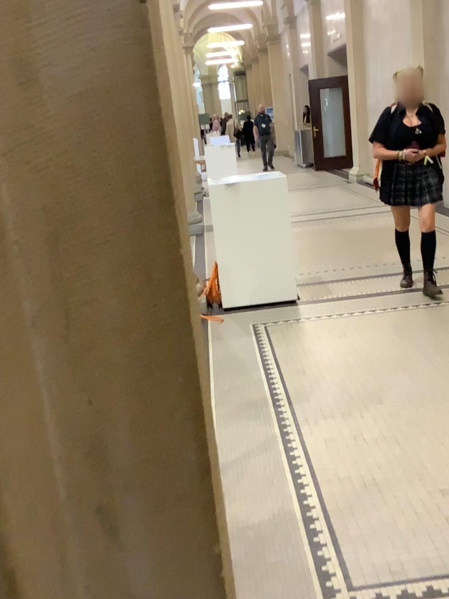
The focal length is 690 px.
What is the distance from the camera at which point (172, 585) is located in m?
0.92

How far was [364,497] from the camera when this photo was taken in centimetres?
262

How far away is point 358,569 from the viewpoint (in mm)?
2225

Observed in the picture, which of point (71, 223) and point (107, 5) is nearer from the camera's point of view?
point (107, 5)

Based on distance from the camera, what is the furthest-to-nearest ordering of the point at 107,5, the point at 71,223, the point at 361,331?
the point at 361,331 > the point at 71,223 > the point at 107,5

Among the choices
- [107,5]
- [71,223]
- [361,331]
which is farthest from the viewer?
[361,331]

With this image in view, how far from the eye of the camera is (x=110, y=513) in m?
0.89

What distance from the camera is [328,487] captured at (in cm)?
272

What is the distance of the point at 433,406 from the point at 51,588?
2842 millimetres

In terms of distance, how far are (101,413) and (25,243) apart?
0.22 metres

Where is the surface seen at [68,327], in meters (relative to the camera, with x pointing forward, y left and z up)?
(0.83, 0.18, -0.03)

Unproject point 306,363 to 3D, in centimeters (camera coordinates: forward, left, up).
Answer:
(411, -49, -38)

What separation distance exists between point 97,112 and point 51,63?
0.23 ft

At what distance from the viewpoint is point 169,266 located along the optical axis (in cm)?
80

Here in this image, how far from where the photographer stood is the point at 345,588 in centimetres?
215

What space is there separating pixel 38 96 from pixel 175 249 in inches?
8.7

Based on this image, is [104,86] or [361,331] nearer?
[104,86]

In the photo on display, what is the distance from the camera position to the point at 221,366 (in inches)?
165

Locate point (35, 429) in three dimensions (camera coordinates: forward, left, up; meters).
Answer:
(0.80, 0.22, -0.15)

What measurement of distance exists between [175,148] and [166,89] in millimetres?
69

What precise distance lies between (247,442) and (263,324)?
1.81 meters

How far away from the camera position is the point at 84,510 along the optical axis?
0.89 metres
